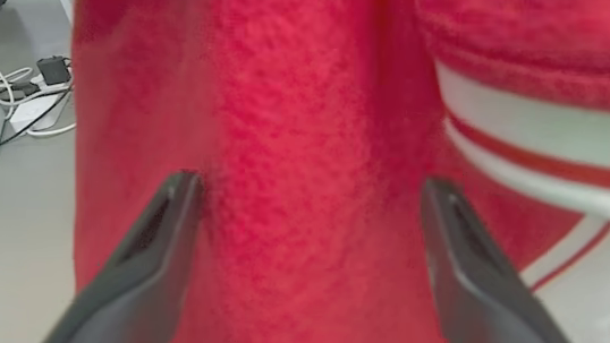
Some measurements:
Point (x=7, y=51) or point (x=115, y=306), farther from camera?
Point (x=7, y=51)

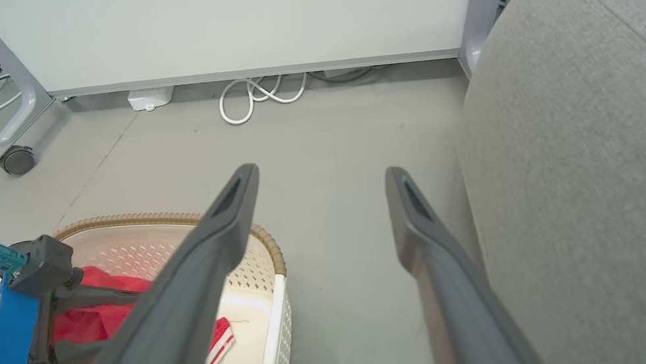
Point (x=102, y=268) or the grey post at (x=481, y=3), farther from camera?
The grey post at (x=481, y=3)

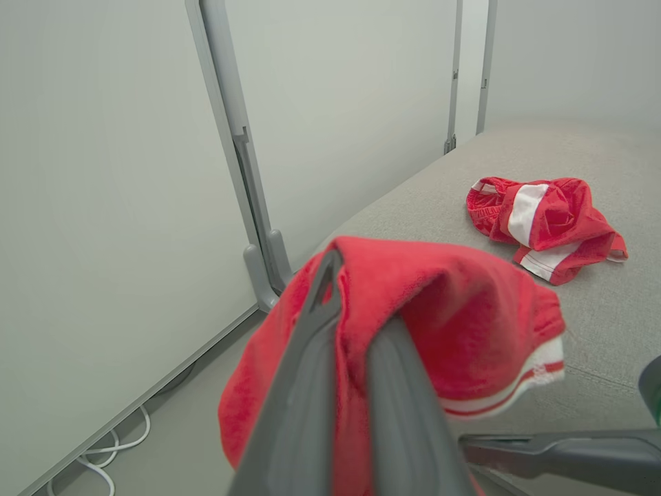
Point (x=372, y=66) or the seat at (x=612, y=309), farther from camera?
Point (x=372, y=66)

